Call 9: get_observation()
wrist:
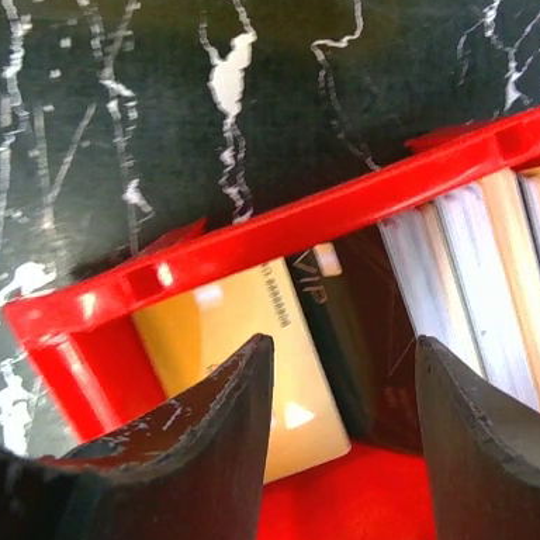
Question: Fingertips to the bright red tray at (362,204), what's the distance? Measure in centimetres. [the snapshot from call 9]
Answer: 4.3 cm from the fingertips.

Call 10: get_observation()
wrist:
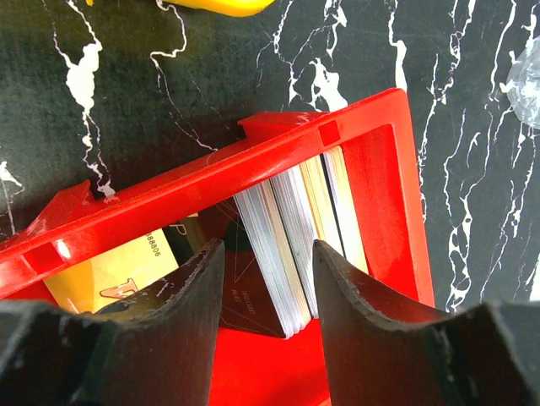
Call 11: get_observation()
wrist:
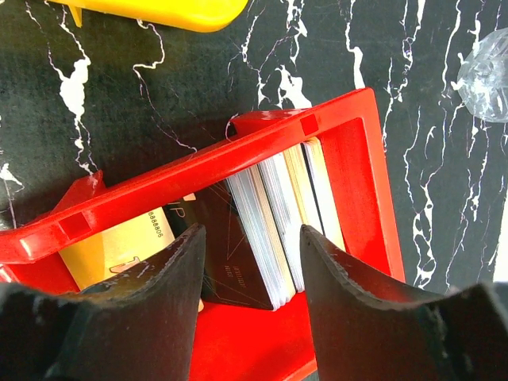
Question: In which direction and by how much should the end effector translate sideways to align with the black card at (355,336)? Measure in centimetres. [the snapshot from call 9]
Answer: Probably 0.3 cm to the right.

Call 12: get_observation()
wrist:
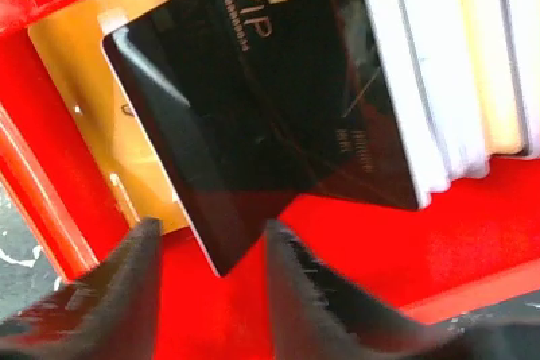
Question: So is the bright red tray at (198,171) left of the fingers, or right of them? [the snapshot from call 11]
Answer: Looks like left.

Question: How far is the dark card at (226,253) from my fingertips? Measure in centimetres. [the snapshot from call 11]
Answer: It's 2.1 cm.

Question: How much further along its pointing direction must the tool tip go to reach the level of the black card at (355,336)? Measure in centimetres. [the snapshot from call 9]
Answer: 2.9 cm along the approach axis.

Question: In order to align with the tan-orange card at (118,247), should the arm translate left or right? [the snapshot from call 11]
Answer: I'd say left.

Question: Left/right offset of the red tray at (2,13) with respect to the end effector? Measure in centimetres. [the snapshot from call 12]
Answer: About 4.1 cm to the left.

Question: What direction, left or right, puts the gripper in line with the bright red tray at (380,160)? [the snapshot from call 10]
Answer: Right, no doubt.

